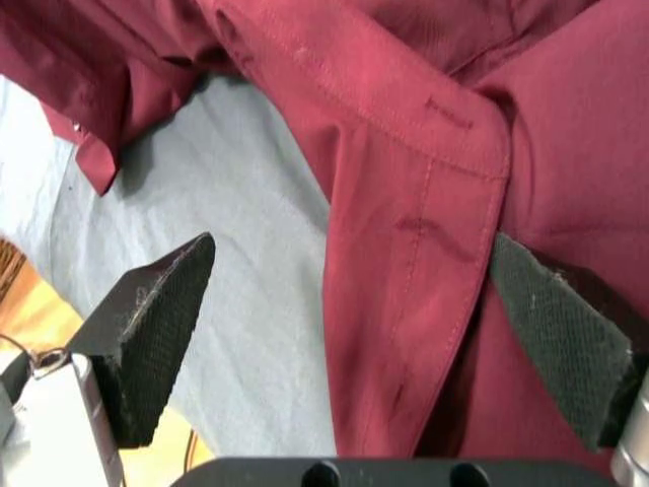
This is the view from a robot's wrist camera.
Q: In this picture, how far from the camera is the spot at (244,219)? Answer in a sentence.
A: I'd estimate 19.8 cm.
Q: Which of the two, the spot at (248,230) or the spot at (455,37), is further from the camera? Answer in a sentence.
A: The spot at (248,230) is the more distant one.
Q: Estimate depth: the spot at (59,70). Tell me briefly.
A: Estimated at 19.7 cm.
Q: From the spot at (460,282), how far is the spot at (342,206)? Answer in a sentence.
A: It comes to 5.2 cm.
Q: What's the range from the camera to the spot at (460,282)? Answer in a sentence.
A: I'd say 12.6 cm.
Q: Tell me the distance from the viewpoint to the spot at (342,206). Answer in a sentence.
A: Its depth is about 13.7 cm.
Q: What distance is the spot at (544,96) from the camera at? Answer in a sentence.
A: That's 11.2 cm.
